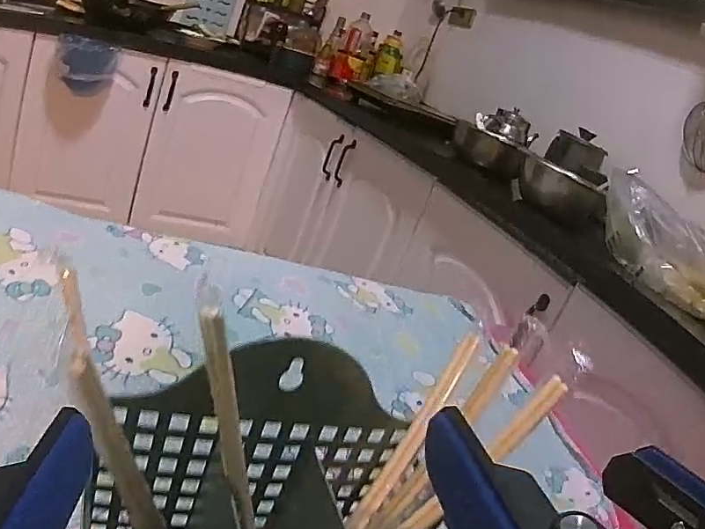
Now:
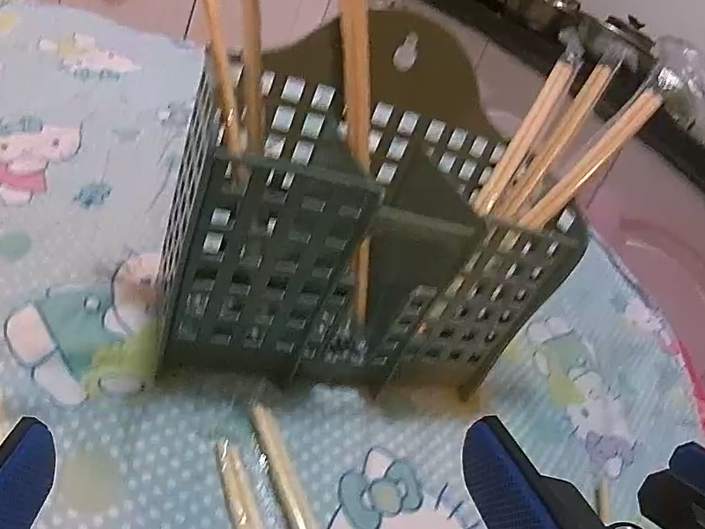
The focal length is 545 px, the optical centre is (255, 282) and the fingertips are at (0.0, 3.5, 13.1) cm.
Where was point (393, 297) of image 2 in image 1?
out of view
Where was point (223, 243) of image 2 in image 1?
out of view
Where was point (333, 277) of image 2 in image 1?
out of view
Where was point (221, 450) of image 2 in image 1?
out of view
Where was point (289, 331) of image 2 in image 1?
out of view
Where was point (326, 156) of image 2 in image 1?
[211, 487]
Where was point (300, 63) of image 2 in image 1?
[183, 401]
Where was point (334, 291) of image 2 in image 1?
out of view
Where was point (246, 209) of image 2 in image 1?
out of view
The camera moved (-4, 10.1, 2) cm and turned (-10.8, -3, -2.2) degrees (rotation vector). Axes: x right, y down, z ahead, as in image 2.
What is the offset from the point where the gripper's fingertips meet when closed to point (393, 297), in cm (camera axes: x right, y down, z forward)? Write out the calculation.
Match in image 1: out of view, so can't triangulate
Depth by eye ~ 22.8 cm
Right of the camera = (x - centre x) * depth / focal length = (393 - 255) * 22.8 / 545 = 5.8 cm
Down from the camera = (y - centre y) * depth / focal length = (297 - 282) * 22.8 / 545 = 0.6 cm
From the fingertips = (right, down, depth) - fingertips = (5.8, 0.6, 22.8) - (0.0, 3.5, 13.1) = (5.8, -2.9, 9.7) cm
Between the fingers? no
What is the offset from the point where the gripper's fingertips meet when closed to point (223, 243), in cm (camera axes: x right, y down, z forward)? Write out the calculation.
Match in image 1: out of view, so can't triangulate
Depth by eye ~ 19.5 cm
Right of the camera = (x - centre x) * depth / focal length = (223 - 255) * 19.5 / 545 = -1.1 cm
Down from the camera = (y - centre y) * depth / focal length = (243 - 282) * 19.5 / 545 = -1.4 cm
From the fingertips = (right, down, depth) - fingertips = (-1.1, -1.4, 19.5) - (0.0, 3.5, 13.1) = (-1.1, -4.9, 6.4) cm
Between the fingers? no
